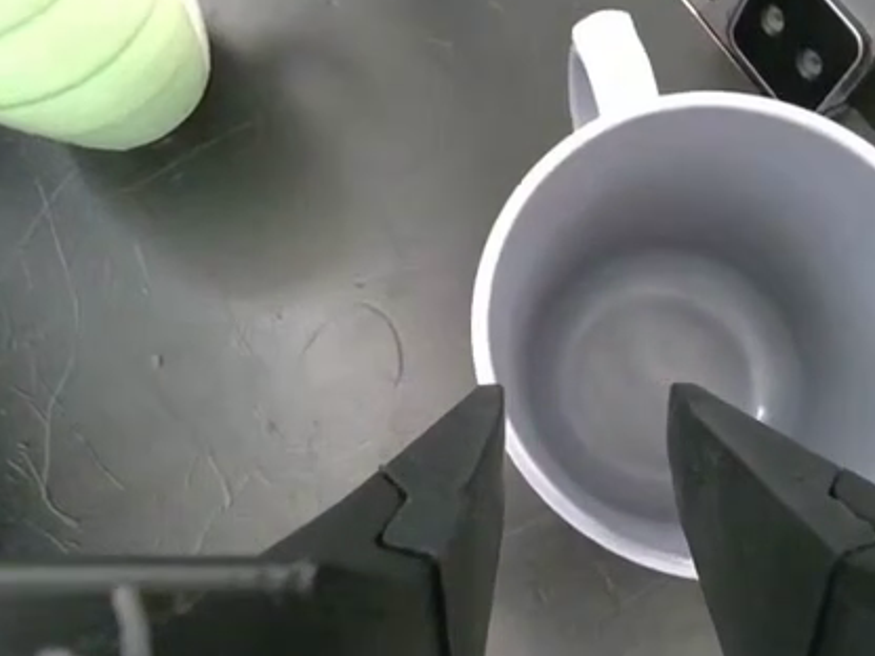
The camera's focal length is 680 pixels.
lateral correction for the cup seen at (720, 251) ... Right
jaw tips to the mug seen at (24, 13) forward along the gripper's pointing direction ... 2.8 in
the cup seen at (720, 251) observed depth ... 7.3 in
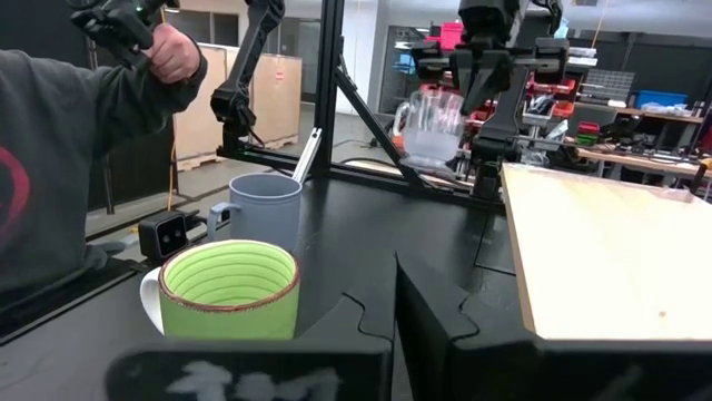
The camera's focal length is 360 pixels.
lateral correction for the white handle seen at (149, 283) ... Left
jaw tips to the white handle seen at (149, 283) forward along the gripper's pointing direction ... 5.3 in
the green mug seen at (220, 294) observed depth ... 10.7 in
